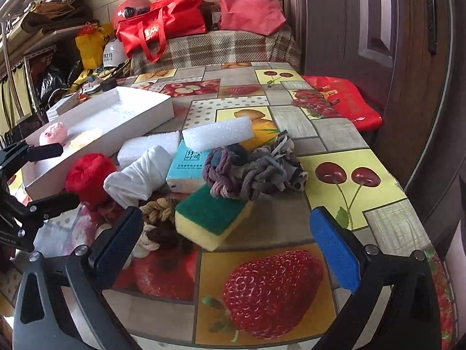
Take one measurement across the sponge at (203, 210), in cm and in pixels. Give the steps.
Actual size ~ 4.5 cm
Edge pixels: (184, 199), (234, 228)
Apparent size = sqrt((234 - 184)**2 + (228 - 199)**2) = 58 px
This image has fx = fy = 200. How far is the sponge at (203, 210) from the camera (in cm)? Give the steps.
Distance from the camera = focal length * actual size / apparent size = 200 * 4.5 / 58 = 15.5 cm
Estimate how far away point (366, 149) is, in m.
0.237
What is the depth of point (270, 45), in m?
0.675
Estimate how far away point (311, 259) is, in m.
0.136
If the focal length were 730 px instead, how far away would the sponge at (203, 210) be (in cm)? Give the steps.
Distance from the camera = focal length * actual size / apparent size = 730 * 4.5 / 58 = 56.6 cm
